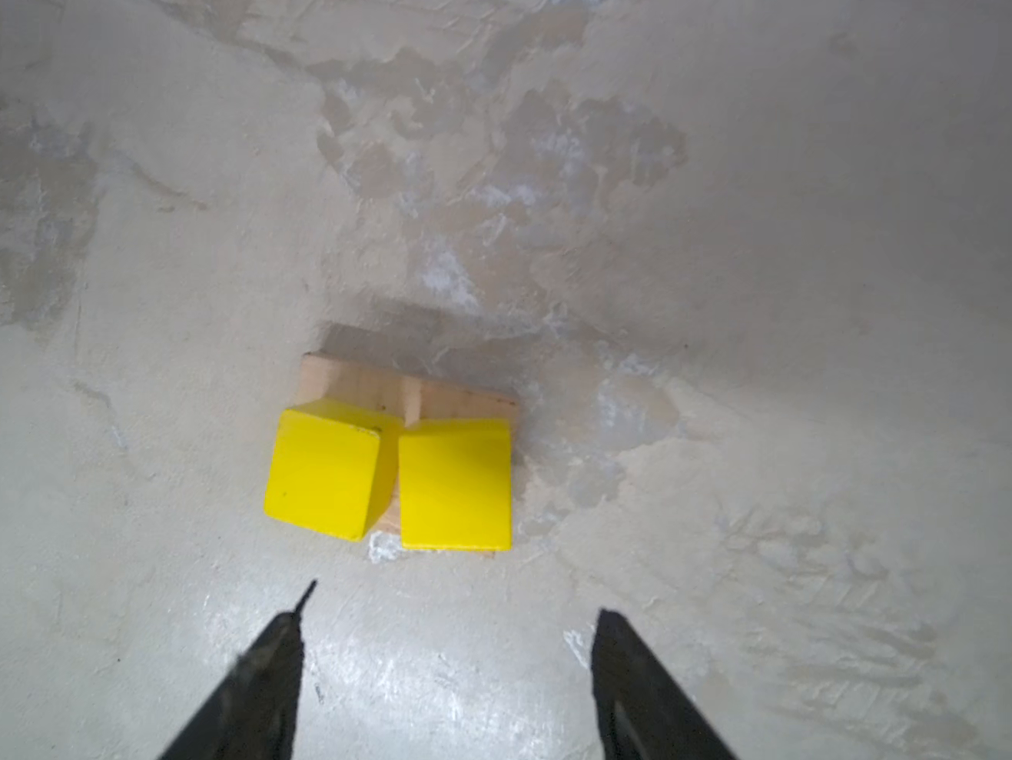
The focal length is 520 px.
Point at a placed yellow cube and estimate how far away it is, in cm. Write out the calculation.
Position in the image: (454, 452)
Endpoints: (399, 485), (510, 485)
Size in the image = 510 - 399 = 111 px
Real size: about 3.0 cm
Distance from the camera = focal length * real size / size in the image = 520 * 3.0 / 111 = 14.1 cm
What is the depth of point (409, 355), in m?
0.19
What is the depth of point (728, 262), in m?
0.17
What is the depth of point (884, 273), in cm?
16.6
